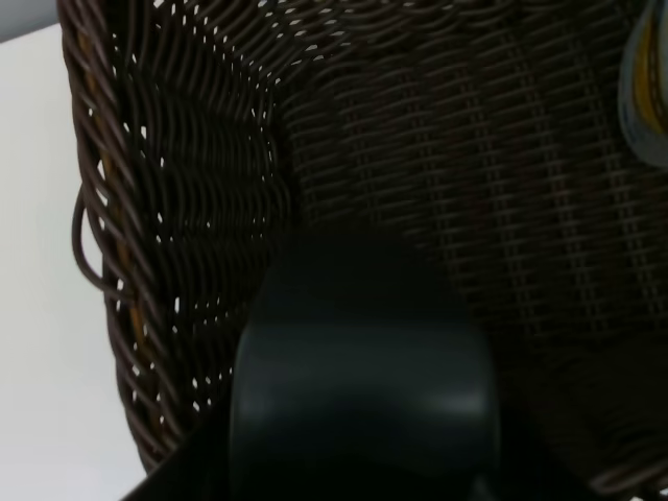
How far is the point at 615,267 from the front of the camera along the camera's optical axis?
227mm

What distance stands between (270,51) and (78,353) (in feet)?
0.491

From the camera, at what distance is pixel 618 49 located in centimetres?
22.8

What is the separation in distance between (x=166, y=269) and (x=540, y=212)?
0.445 feet

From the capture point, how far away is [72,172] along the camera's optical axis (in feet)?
0.906

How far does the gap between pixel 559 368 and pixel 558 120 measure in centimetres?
8.9

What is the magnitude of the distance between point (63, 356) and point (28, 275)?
0.039 metres

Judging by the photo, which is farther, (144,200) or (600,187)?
(600,187)

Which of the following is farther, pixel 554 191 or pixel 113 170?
pixel 554 191

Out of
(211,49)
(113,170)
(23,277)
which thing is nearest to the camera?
(113,170)

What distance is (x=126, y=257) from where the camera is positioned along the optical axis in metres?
0.169

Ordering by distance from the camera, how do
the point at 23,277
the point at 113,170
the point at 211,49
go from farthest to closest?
the point at 23,277, the point at 211,49, the point at 113,170

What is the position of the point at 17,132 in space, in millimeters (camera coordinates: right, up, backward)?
(-139, 51, -282)

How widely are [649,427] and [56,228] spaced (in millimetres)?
236

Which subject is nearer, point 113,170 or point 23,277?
point 113,170

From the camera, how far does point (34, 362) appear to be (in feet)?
0.908

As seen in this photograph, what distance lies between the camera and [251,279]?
216mm

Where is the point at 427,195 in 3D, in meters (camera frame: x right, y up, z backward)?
(0.036, 0.020, -0.241)

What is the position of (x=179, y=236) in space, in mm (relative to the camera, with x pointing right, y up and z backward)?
(-45, 4, -185)

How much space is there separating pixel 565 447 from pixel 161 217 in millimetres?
124

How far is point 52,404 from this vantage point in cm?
27.4

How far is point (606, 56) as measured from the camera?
22.9cm

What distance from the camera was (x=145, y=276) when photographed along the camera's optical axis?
168mm
